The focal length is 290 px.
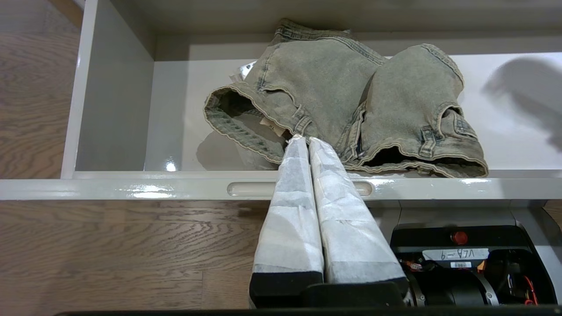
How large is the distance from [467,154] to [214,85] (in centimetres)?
38.7

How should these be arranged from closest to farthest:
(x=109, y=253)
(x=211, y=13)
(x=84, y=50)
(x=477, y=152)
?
(x=477, y=152) < (x=84, y=50) < (x=211, y=13) < (x=109, y=253)

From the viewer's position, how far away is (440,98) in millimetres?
333

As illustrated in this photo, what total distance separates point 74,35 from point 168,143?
0.839 m

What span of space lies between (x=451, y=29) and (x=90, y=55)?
0.555 meters

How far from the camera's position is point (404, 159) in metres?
0.302

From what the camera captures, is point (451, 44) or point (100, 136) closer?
point (100, 136)

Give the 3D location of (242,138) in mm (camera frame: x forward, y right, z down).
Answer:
(333, -46, -29)

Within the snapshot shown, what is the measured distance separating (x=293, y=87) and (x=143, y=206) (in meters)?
0.648

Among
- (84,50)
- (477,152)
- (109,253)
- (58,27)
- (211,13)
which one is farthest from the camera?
(58,27)

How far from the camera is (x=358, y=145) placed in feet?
1.170

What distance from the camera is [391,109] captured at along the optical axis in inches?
14.42

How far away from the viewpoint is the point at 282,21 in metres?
0.468

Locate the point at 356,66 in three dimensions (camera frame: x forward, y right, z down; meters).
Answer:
(0.438, 0.116, -0.148)

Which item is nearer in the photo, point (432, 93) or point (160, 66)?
point (432, 93)

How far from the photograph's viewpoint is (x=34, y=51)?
0.971m

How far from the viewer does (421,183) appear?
0.274 metres

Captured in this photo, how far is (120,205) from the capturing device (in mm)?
825

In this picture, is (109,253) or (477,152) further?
(109,253)

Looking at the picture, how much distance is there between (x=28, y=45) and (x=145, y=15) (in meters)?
0.857

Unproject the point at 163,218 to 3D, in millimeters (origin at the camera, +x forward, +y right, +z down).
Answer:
(838, -348, 166)

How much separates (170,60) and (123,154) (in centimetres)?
19.2

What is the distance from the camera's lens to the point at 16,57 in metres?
0.968
